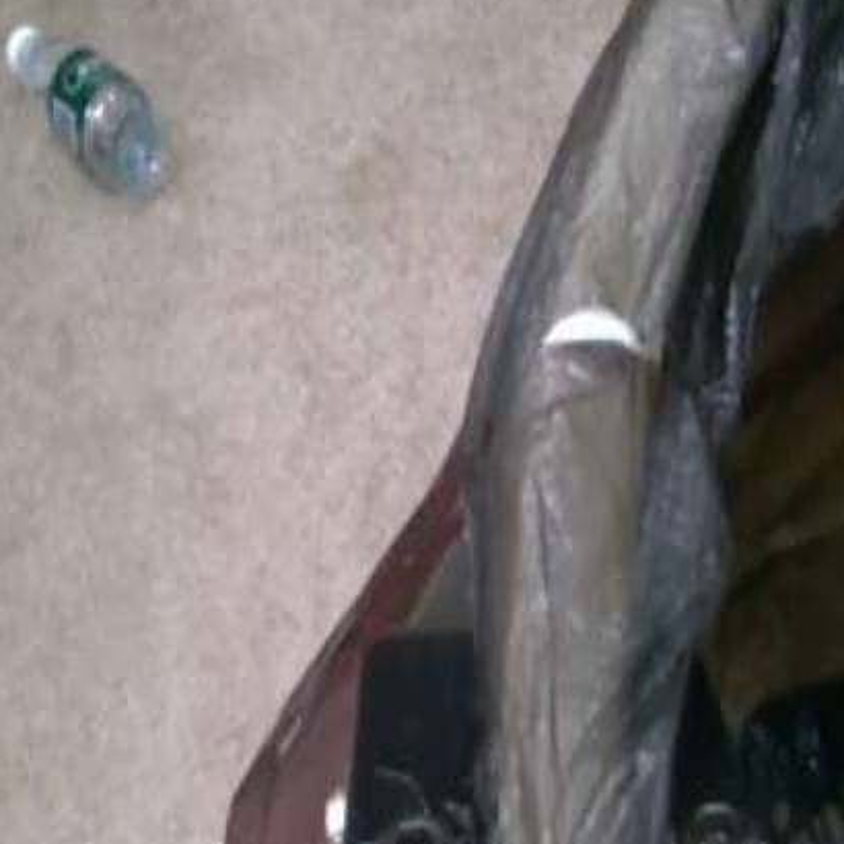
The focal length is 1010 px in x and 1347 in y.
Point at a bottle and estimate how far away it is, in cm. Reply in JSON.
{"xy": [93, 112], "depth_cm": 70.7}
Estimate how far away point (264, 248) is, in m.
0.706
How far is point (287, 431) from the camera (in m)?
0.633
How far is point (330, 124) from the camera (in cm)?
76.1
